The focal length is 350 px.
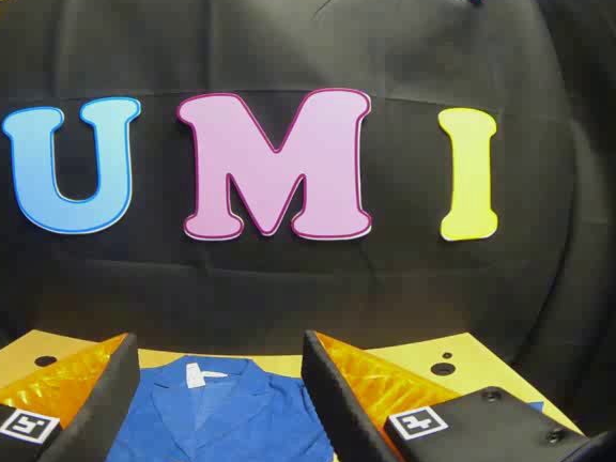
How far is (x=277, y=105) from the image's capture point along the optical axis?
61.0 cm

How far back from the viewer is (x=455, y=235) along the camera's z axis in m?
0.724

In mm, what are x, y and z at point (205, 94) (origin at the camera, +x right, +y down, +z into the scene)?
(-185, -295, 584)

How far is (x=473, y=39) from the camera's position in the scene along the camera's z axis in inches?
26.77

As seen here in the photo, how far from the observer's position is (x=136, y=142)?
23.05 inches

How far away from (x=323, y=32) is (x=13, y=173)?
774mm

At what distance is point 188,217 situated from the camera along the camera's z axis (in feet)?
2.070

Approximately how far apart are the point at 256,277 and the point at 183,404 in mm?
321

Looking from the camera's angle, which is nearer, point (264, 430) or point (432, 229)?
point (264, 430)

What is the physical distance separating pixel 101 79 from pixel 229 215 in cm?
42.4

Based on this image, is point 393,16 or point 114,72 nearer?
point 114,72

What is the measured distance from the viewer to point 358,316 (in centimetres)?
74.1

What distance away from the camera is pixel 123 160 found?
1.926 ft

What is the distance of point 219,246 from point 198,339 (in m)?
0.270

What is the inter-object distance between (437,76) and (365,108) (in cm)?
22.7

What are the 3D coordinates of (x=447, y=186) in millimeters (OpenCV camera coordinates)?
(308, -97, 698)

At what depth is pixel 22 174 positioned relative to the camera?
541 millimetres

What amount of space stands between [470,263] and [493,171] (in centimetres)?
24.2

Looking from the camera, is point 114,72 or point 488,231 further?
point 488,231

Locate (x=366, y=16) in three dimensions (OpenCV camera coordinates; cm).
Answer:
(16.6, -52.0, 61.9)

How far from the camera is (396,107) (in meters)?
0.654
